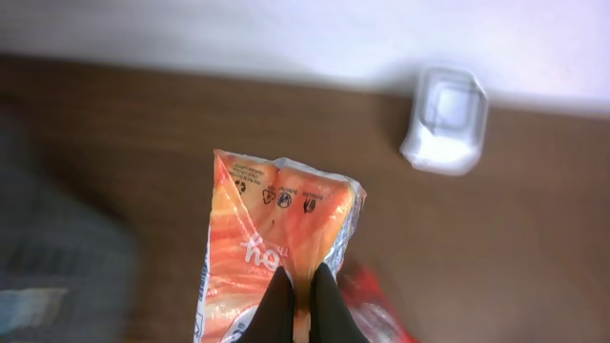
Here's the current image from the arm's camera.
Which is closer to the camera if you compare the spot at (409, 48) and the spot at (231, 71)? The spot at (409, 48).
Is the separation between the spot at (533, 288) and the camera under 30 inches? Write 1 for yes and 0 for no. 1
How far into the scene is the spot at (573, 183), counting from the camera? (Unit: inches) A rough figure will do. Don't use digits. Twenty inches.
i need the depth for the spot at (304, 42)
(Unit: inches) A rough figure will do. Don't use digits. Eighteen inches.
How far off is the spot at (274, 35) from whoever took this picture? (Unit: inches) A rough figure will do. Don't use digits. Eighteen inches.
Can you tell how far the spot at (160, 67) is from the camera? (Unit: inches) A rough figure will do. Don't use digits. Twenty-one inches.
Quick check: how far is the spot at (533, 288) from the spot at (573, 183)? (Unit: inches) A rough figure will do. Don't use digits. Eight inches.
